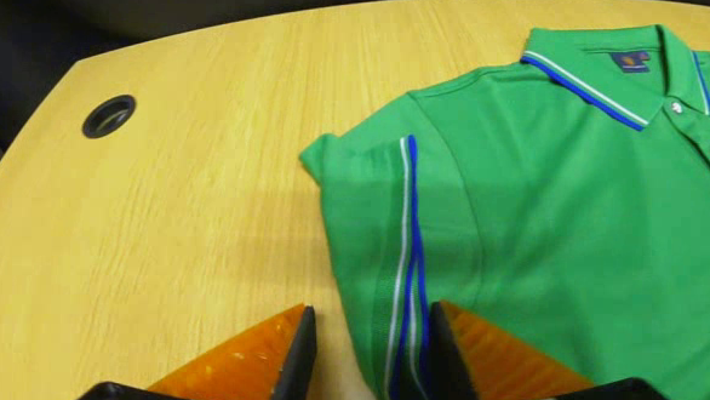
[request] How far into the scene is the wooden table seen at [152, 199], counting from the camera (centimetres)?
[reply] 9.9
[request] Guess how far the green polo shirt seen at [635, 245] is from the lens. In centimetres, please.
[reply] 7.0
[request] The spot at pixel [508, 223] or the spot at pixel [261, 13], farther from camera?
[reply] spot at pixel [261, 13]
[request] How distant is the spot at pixel [577, 18] from the wooden table seen at [152, 199] (centimetres)?
[reply] 18.2
